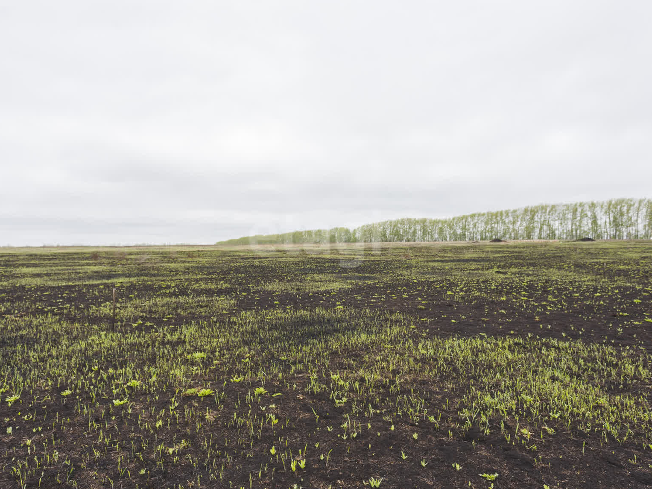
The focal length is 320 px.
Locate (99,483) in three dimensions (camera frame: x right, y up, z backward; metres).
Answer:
(-3.38, -3.57, -4.77)

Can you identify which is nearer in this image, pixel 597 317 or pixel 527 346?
pixel 527 346

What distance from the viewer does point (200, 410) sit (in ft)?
22.7

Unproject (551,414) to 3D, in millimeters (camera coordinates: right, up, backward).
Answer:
(4529, -3430, -6724)

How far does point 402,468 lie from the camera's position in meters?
5.20

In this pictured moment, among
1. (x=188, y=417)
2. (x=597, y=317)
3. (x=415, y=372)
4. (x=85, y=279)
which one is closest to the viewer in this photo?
(x=188, y=417)

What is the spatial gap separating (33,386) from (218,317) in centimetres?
772

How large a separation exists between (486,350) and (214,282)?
22.7 m

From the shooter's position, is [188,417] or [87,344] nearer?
[188,417]

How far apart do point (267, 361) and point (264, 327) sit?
3.84 meters

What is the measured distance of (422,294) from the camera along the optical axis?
21.1 m

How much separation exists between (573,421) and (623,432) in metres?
0.73

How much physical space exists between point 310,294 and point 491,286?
13.2 m

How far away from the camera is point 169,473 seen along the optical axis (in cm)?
501

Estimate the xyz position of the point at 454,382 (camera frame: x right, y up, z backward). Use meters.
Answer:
(3.24, -3.51, -8.37)

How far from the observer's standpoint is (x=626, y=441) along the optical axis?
5.88 metres

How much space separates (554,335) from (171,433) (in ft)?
41.7

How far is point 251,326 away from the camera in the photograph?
13.7m

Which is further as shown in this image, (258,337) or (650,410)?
(258,337)

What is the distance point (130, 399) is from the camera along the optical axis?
730cm

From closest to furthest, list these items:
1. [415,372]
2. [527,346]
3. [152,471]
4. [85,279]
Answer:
[152,471]
[415,372]
[527,346]
[85,279]

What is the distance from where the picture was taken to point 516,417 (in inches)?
262

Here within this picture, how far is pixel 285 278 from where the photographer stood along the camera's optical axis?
101 ft
